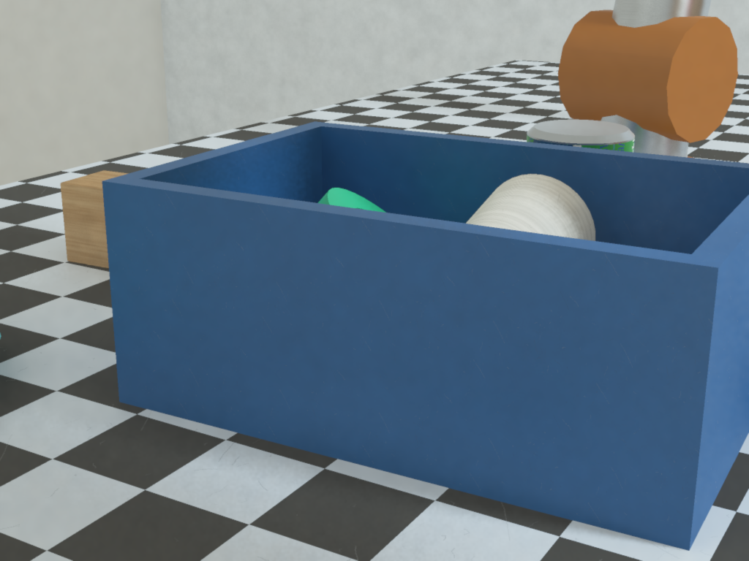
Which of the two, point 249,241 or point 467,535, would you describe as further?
point 249,241

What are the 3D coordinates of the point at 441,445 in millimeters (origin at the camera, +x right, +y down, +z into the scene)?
(30, 73, 483)

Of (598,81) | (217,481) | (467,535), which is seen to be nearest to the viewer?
(467,535)

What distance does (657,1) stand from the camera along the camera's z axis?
916 mm

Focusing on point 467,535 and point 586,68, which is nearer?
point 467,535

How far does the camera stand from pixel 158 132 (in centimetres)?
412.6

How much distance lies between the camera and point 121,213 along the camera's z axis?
1.765 ft

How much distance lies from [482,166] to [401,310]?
0.19 metres

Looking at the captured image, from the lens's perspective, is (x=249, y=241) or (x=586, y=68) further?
(x=586, y=68)

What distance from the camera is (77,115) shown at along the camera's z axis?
12.332ft

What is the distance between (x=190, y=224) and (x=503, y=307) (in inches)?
6.39

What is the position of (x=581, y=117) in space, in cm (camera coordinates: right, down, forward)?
(18.8, -14.8, 98.5)

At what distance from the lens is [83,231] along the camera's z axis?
802 mm

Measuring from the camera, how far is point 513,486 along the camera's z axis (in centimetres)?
47.0

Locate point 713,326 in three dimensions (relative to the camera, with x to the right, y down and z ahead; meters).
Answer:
(0.128, 0.017, 0.410)

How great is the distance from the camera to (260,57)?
12.659ft

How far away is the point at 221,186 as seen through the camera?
0.60m

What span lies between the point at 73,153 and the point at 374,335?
347.9cm

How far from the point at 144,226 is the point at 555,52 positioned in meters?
2.92

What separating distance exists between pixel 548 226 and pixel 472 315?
0.12 meters

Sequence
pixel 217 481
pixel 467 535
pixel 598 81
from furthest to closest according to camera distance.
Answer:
pixel 598 81, pixel 217 481, pixel 467 535

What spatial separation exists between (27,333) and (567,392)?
0.37 m

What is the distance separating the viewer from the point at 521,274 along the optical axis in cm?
44.1
